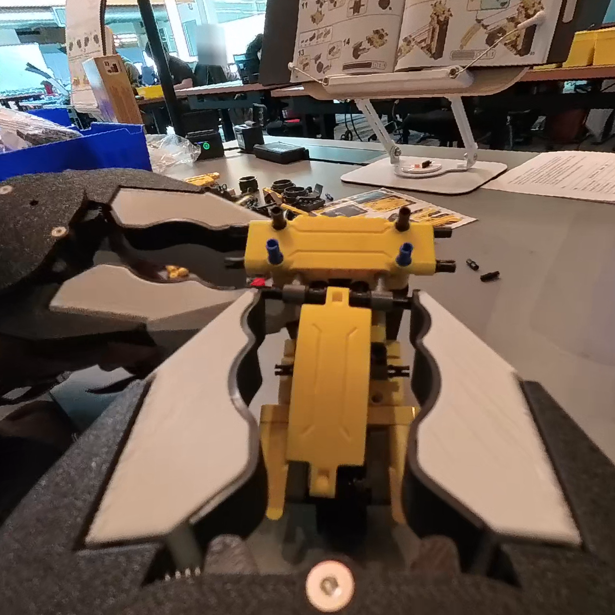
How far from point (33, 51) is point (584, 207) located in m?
6.92

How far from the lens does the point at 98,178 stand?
207mm

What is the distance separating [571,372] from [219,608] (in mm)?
250

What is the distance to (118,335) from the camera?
0.16 metres

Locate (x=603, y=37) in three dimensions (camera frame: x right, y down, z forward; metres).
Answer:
(1.032, -0.928, 1.371)

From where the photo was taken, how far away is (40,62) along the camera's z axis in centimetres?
548.8

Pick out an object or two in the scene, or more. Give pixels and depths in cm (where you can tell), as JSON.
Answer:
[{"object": "open instruction book", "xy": [421, 9], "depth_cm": 47.1}, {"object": "printed sheet", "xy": [576, 177], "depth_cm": 52.3}, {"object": "grey table", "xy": [587, 320], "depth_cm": 26.9}, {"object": "leaflet", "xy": [395, 206]}]

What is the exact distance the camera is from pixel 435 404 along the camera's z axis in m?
0.09

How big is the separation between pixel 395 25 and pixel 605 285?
405mm

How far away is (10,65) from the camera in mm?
5333

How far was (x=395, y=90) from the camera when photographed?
514 mm

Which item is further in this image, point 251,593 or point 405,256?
point 405,256

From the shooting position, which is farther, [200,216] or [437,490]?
[200,216]

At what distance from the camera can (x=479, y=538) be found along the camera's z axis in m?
0.06

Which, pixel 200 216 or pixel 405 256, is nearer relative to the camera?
pixel 405 256

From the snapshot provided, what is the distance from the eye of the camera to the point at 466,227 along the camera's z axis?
0.44 meters

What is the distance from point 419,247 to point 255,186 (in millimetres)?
555

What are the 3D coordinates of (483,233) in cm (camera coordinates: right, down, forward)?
(18.8, -7.6, 41.7)
